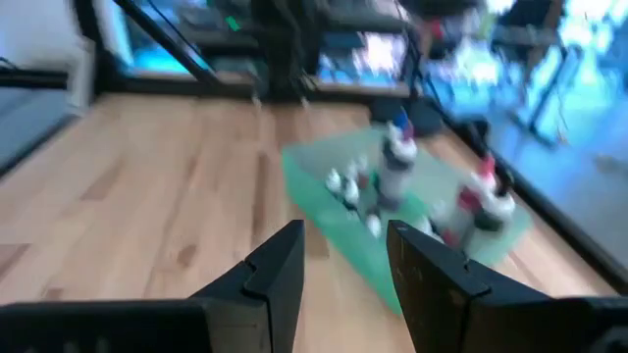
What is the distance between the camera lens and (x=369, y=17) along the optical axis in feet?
3.36

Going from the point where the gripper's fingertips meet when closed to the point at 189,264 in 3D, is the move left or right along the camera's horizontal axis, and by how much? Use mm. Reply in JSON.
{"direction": "left", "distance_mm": 143}

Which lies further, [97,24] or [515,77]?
[515,77]

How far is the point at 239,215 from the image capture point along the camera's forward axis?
0.40 meters

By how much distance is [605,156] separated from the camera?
2.67m

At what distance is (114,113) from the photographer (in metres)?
0.59

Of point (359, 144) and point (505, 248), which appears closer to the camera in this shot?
point (505, 248)

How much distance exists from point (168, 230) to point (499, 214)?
0.36 metres

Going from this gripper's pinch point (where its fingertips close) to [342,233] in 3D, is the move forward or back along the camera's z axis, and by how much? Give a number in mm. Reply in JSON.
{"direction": "forward", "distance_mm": 237}

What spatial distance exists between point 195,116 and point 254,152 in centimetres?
17.8

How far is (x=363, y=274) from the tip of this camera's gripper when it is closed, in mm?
247

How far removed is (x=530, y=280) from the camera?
0.35 m

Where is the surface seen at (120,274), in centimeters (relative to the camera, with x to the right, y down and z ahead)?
(-19.4, 9.3, 30.8)

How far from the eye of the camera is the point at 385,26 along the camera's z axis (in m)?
1.05

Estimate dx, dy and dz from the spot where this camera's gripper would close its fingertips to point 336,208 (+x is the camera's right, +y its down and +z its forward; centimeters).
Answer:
(0.8, 1.3, 23.1)

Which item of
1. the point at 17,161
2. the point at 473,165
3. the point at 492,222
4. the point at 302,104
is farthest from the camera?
the point at 302,104

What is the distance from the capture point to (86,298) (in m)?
0.28

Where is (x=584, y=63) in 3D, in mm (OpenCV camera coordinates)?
(3010, -1307, 3573)

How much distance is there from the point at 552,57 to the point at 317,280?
12.739 feet

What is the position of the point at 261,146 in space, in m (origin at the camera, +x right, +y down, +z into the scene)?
(-0.097, -0.054, 0.544)

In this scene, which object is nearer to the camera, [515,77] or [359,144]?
[359,144]

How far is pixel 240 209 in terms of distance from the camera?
406mm

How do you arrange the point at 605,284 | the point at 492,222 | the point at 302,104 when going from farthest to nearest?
the point at 302,104 → the point at 605,284 → the point at 492,222

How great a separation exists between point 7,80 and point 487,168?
86.8 centimetres

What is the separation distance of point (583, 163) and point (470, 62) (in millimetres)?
1595

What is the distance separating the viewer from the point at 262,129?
592 millimetres

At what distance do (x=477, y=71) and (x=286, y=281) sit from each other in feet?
13.55
